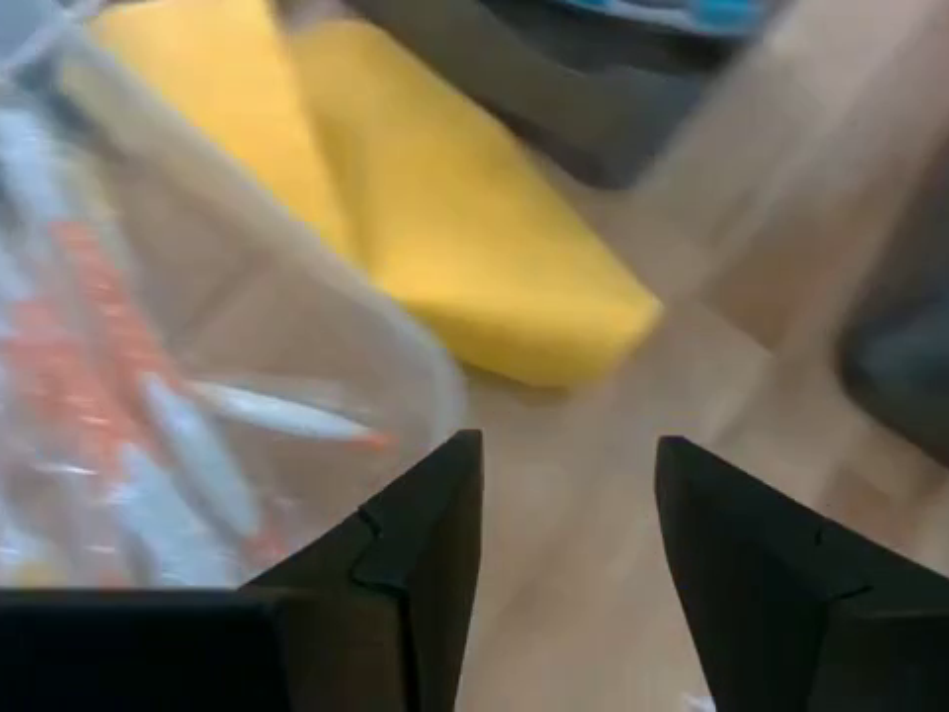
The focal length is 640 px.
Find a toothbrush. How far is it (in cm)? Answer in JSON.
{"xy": [38, 349], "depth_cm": 18.9}
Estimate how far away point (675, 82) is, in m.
0.290
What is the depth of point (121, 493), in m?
0.191
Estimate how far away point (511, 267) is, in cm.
23.5
